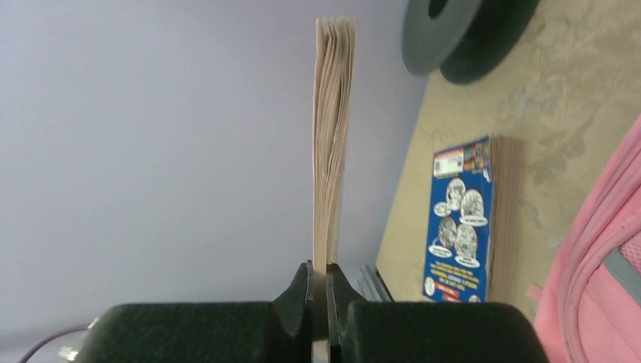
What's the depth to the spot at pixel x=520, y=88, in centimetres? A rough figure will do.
about 35 cm
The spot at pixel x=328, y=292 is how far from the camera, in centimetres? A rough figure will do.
about 10 cm
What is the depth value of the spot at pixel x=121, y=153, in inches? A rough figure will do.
about 21 in
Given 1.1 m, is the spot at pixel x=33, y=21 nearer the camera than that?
yep
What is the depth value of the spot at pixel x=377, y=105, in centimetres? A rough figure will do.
about 58 cm
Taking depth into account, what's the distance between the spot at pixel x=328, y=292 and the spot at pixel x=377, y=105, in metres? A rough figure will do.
about 0.51 m
